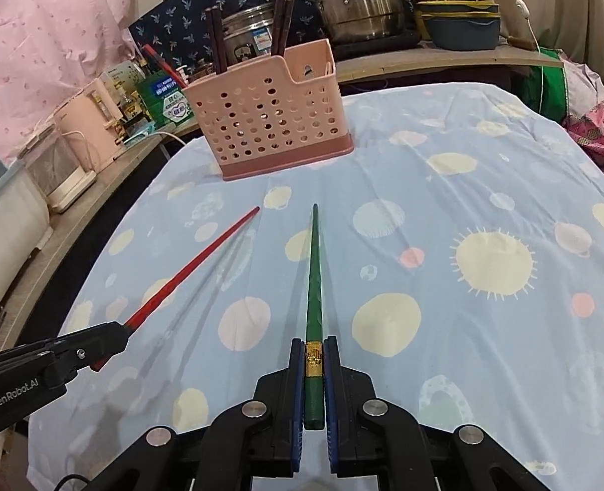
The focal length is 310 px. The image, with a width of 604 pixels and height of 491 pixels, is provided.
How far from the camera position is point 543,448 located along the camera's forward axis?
0.317ft

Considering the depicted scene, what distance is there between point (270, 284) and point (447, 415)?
0.17 metres

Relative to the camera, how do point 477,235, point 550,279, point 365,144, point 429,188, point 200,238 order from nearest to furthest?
point 550,279 < point 477,235 < point 429,188 < point 200,238 < point 365,144

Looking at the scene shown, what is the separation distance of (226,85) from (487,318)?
346 millimetres

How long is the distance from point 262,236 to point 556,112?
905 millimetres

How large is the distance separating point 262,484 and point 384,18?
99.0cm

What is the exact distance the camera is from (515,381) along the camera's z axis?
13.1cm

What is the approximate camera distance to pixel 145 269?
1.070 feet

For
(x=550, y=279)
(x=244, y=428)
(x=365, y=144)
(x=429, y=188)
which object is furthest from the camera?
(x=365, y=144)

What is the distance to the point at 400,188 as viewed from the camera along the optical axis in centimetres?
28.1

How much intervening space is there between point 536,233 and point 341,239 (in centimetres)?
16.5

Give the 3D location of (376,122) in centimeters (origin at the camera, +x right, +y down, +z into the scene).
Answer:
(10.4, -17.7, 41.1)

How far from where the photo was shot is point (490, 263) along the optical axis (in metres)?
0.19

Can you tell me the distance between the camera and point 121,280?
33.1 centimetres

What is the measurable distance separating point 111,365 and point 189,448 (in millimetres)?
242

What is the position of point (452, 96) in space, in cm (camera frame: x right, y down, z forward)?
(24.9, -25.8, 43.5)

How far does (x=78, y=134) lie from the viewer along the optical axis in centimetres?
62.9

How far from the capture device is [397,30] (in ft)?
2.36

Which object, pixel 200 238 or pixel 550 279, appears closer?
pixel 550 279

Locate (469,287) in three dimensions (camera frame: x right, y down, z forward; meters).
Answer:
(0.112, 0.026, 0.186)

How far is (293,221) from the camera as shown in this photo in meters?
0.30

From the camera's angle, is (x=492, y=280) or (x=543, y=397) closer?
(x=543, y=397)
